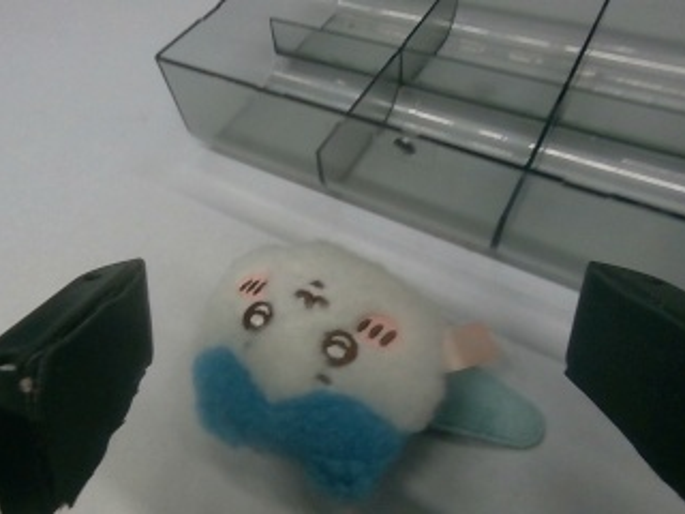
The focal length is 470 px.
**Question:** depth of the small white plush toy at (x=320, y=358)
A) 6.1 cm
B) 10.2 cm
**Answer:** B) 10.2 cm

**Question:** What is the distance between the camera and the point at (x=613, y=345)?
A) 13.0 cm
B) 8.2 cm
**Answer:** B) 8.2 cm

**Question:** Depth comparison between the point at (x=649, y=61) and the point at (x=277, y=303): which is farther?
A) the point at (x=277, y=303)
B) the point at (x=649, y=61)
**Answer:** B) the point at (x=649, y=61)

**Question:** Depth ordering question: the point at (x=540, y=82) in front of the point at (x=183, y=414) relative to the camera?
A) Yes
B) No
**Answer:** B) No

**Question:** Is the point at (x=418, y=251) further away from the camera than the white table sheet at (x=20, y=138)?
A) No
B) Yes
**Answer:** A) No

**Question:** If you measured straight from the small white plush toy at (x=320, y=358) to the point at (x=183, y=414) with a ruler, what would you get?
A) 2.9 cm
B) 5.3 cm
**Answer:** B) 5.3 cm

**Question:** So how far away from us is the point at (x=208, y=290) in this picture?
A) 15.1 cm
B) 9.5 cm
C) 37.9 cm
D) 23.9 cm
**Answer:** A) 15.1 cm

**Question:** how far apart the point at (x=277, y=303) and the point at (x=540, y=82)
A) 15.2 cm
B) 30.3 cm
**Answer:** A) 15.2 cm

